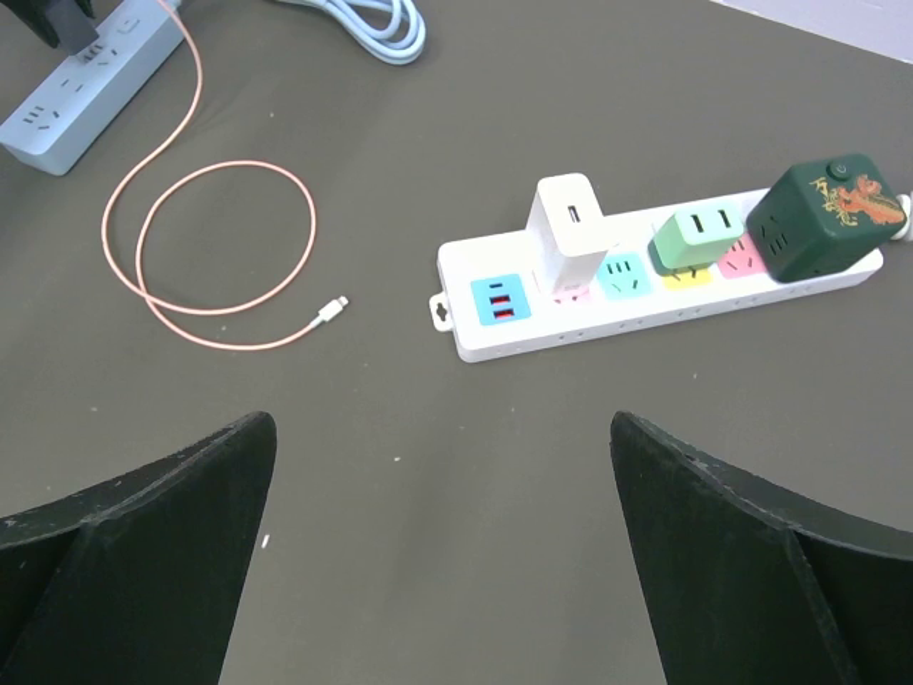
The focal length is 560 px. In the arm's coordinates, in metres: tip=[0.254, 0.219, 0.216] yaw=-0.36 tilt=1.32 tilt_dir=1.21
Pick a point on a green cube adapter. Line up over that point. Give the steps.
Green cube adapter: at (830, 214)
Going straight down, the gripper lands at: (437, 528)
Error right in the picture ~ 0.227 m
Error up in the picture ~ 0.164 m
Picture right, in the arm's axes = (cos(yaw), sin(yaw)) = (cos(-0.36), sin(-0.36)) = (0.936, -0.352)
Picture up, in the arm's axes = (-sin(yaw), cos(yaw)) = (0.352, 0.936)
Move = error right * picture right + error up * picture up = 0.227 * (0.936, -0.352) + 0.164 * (0.352, 0.936) = (0.270, 0.074) m
New position = tip + move = (0.254, 0.219) + (0.270, 0.074) = (0.524, 0.293) m
Distance to move = sqrt(0.270**2 + 0.074**2) = 0.280 m
Lined up to begin with (within 0.02 m)? 0.280 >= 0.02, so no
